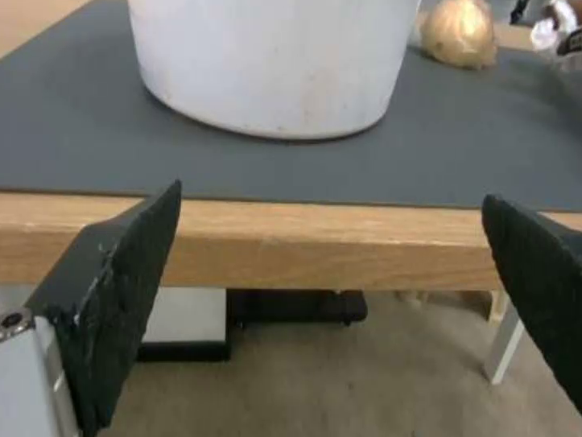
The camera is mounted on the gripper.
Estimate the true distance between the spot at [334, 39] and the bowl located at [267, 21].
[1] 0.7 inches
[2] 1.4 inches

2

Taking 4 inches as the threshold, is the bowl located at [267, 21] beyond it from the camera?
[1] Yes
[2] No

1

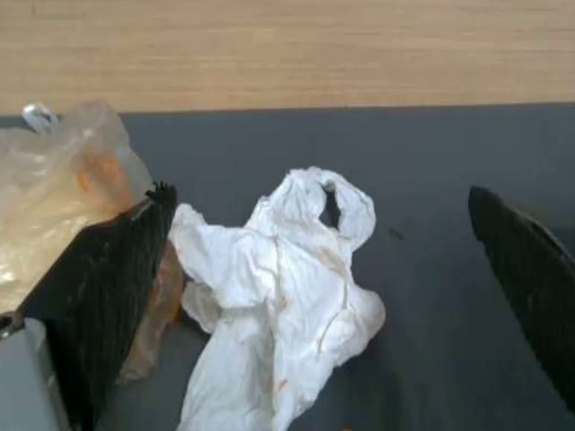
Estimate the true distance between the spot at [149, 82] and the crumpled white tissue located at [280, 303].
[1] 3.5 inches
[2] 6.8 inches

2

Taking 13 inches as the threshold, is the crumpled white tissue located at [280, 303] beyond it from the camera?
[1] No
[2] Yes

1

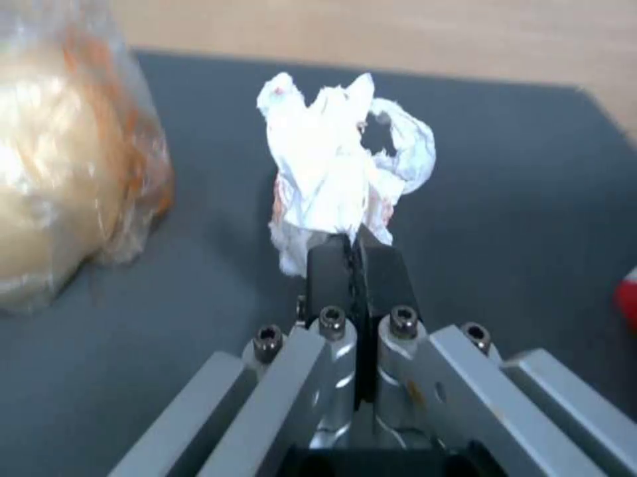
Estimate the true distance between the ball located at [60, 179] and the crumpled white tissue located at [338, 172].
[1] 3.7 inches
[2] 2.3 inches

1

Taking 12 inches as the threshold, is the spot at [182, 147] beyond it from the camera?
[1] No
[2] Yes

1

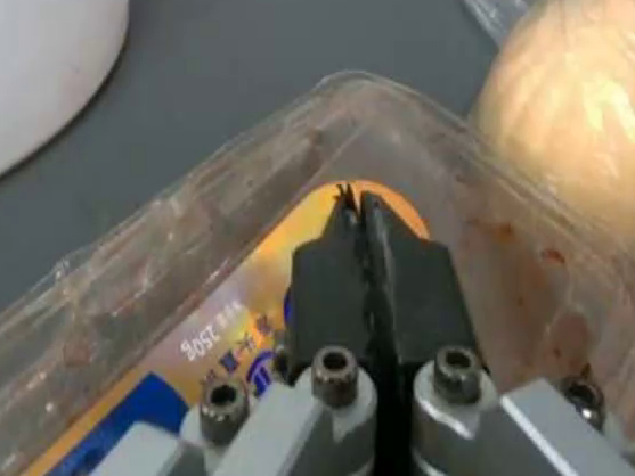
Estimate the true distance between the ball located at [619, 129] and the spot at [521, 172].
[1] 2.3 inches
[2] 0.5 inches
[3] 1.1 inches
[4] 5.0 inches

3

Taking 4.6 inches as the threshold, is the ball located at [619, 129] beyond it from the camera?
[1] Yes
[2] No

1

